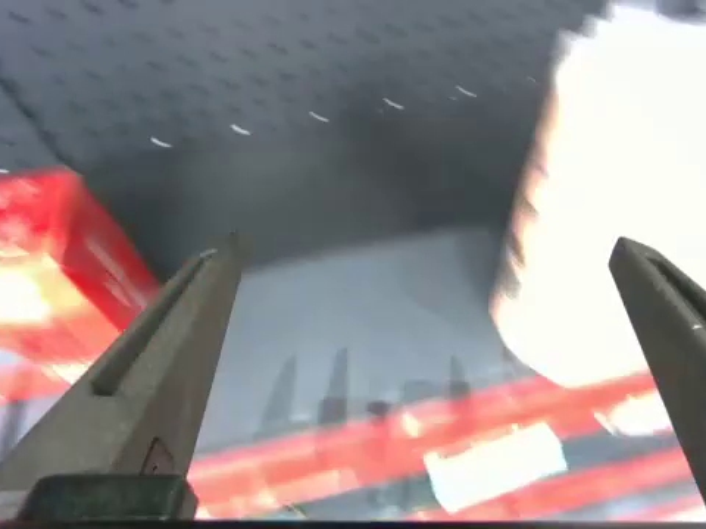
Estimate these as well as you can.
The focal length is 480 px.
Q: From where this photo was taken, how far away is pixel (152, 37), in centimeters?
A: 39.0 cm from the camera.
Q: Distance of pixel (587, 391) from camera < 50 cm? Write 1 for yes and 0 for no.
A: 1
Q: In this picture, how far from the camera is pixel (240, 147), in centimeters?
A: 46.4 cm, roughly.
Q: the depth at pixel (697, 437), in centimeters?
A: The depth is 9.1 cm.
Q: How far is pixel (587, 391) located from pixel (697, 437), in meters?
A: I'd say 0.238 m.
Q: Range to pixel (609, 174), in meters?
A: Approximately 0.181 m.
